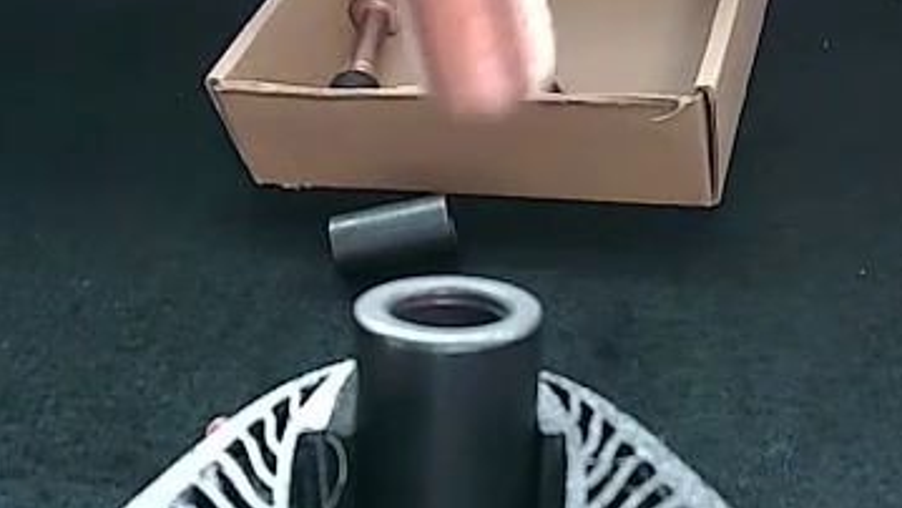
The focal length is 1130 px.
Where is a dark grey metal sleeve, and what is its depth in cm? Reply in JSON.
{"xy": [445, 345], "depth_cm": 11.2}
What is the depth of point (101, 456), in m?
0.298
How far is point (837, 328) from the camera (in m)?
0.279
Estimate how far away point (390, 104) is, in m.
0.326
